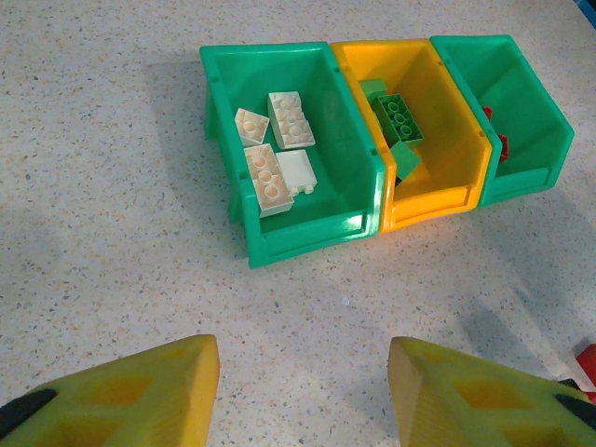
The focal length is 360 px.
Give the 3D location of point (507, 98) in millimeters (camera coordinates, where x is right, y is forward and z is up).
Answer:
(251, 431, 150)

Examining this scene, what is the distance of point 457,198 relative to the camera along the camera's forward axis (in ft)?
1.163

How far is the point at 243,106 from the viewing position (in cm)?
35.9

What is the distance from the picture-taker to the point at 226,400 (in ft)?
0.890

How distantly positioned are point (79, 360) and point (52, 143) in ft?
0.613

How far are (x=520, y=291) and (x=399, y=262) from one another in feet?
0.462

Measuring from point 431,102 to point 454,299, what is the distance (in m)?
0.206

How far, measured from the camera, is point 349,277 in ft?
1.104

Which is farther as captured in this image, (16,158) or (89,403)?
(16,158)

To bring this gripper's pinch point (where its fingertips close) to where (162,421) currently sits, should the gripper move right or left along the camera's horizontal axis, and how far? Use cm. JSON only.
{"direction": "left", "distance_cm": 2.4}

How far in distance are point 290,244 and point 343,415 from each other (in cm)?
14.3

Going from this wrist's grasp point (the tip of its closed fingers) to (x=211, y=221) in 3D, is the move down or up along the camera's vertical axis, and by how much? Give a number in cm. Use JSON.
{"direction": "up", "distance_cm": 3.6}

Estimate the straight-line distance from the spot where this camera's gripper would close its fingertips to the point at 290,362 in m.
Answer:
0.216

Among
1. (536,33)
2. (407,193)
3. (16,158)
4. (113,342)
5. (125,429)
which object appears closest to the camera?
(125,429)

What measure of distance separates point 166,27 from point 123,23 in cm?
4.3

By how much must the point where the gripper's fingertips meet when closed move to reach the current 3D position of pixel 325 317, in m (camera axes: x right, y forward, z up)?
(0.023, 0.223, -0.048)

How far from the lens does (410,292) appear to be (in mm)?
346

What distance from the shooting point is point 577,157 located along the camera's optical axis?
0.492 metres

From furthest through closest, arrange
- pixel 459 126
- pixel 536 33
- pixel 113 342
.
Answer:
pixel 536 33 → pixel 459 126 → pixel 113 342

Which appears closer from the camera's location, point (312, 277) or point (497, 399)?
point (497, 399)

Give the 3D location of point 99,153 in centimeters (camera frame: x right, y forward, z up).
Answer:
(-17.8, 32.1, 6.2)

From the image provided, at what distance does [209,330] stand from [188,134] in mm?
186

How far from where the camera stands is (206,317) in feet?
0.955

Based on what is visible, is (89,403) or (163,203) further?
(163,203)

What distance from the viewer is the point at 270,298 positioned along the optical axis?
31.0 centimetres

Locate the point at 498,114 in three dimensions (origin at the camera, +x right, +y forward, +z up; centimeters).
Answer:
(24.8, 44.5, 13.5)

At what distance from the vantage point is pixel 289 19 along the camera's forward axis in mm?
453
